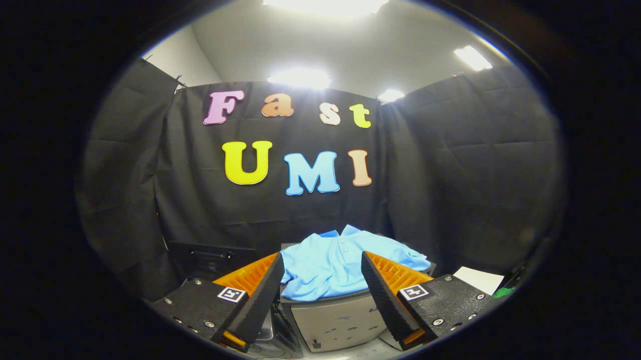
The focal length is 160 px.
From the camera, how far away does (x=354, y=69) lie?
1.87 meters

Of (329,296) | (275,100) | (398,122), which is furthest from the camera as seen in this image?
(398,122)

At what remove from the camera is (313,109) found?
3.614 feet

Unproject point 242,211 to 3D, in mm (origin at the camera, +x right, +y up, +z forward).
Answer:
(-500, -171, 903)

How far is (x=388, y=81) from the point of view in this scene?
205.8 centimetres

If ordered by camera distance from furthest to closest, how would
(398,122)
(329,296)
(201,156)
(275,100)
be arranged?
(398,122) > (275,100) > (201,156) > (329,296)

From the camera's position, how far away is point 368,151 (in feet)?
4.02

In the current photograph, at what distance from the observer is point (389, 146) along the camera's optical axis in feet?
4.05

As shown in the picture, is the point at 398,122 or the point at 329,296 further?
the point at 398,122

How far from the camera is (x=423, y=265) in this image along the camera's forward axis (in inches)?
11.86

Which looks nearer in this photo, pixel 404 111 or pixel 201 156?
pixel 201 156

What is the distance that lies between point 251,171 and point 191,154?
17.06 inches

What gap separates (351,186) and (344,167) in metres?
0.16

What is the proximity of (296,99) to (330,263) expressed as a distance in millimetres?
1218

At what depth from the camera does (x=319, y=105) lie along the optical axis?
1.12m

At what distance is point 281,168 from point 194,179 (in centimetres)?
57.3

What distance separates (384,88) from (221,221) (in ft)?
10.30

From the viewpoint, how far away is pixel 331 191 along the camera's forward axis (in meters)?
1.10

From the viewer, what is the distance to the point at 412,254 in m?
0.35

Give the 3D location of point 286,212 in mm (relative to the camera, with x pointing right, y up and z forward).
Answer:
(-238, -188, 1009)

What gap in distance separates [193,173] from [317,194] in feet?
2.69

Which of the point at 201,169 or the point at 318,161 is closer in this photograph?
the point at 201,169

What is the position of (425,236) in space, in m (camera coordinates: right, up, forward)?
(0.688, -0.388, 0.907)
